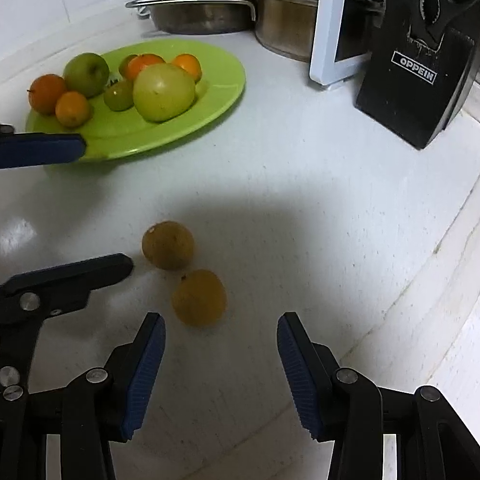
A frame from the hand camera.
**Question:** Which side of the yellow fruit at (199, 300) would I tap, left or right as seen in the image, to move it closer to the green apple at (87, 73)? Format: JSON
**Answer:** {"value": "right"}

**Question:** If the image were flipped top-to-bottom, would the green apple lie to the right or left of the yellow fruit at (199, 300)? Format: JSON
**Answer:** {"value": "left"}

**Question:** Which side of the large pale green fruit at (164, 90) do I nudge, right or left, so it ends up closer to the middle of the image? Format: JSON
**Answer:** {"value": "left"}

**Question:** Where would you grab the green plate at (114, 135), its right or left side, to pull it out toward the nearest side edge of the image? Format: JSON
**Answer:** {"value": "left"}

